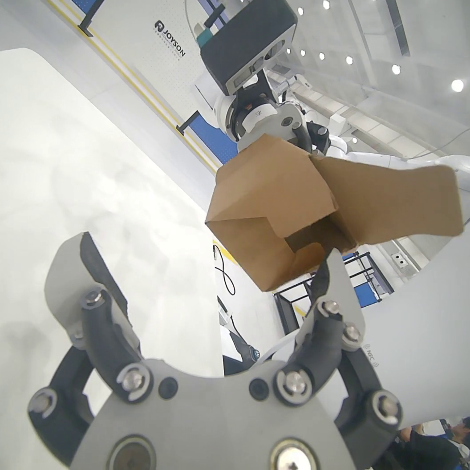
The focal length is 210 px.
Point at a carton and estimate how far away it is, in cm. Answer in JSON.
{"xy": [267, 209], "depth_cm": 12.8}
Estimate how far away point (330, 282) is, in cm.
9.5
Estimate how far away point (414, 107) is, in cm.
386.5
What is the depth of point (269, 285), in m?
0.172
